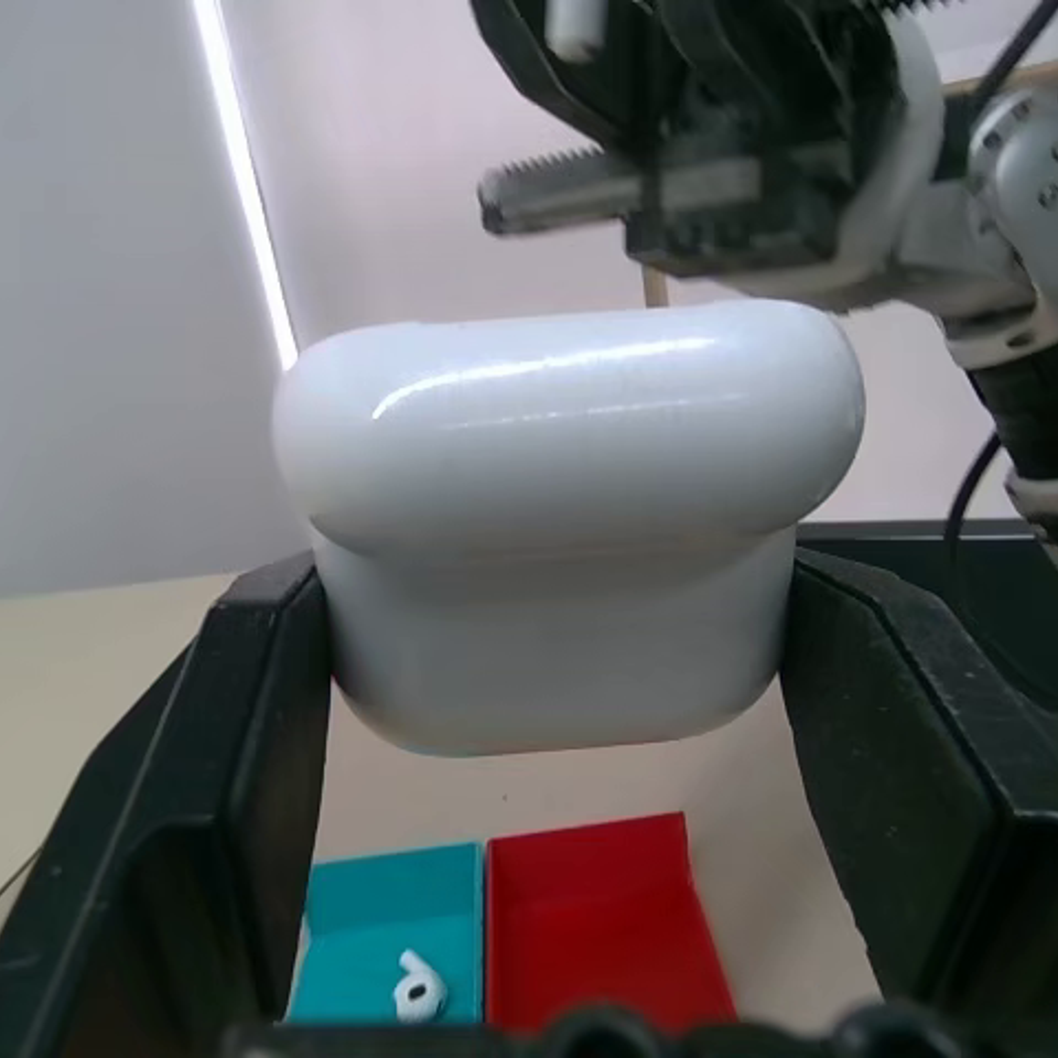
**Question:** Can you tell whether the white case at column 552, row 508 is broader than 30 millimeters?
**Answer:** Yes.

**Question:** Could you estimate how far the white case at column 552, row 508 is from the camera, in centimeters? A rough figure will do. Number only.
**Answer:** 7

